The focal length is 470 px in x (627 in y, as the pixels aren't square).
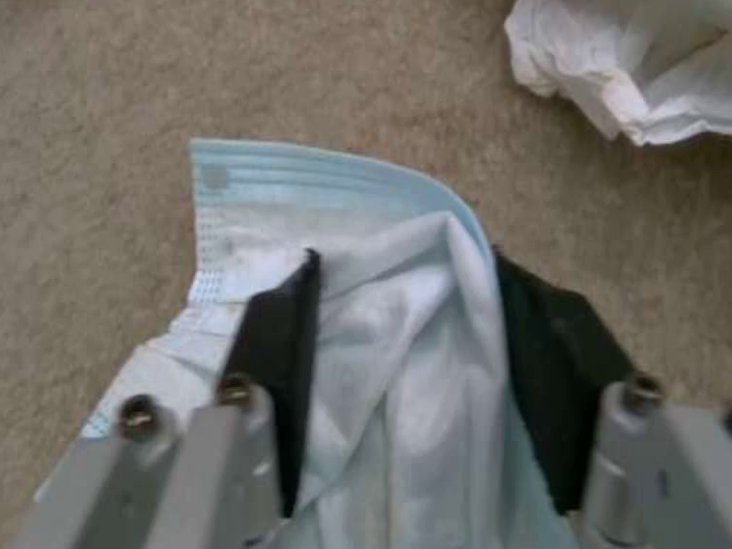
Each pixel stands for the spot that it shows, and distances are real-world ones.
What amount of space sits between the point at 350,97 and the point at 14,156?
11.6 cm

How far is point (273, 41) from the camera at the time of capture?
15.8 centimetres

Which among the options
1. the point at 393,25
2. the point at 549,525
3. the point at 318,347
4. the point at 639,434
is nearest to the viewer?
the point at 639,434

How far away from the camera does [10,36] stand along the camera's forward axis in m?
0.177

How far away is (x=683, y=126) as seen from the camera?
109 millimetres

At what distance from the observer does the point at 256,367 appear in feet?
0.292

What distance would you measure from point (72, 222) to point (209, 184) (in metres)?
0.049

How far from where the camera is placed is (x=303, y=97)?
15.0 cm

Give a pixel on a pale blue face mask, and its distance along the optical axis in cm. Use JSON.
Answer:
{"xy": [336, 199], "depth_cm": 13.2}

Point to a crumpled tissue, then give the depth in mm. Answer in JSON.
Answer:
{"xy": [664, 82], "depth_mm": 113}

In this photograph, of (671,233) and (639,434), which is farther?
(671,233)

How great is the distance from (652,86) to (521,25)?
0.039 metres

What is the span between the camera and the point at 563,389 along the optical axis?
89 millimetres

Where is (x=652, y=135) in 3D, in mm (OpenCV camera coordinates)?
(67, -24, 109)

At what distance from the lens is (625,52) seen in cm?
11.8

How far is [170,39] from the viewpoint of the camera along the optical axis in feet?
0.541

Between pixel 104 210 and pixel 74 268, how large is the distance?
1.6 cm

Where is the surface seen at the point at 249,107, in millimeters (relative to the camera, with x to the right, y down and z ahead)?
(-37, -40, 151)

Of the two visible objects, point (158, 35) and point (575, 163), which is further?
point (158, 35)
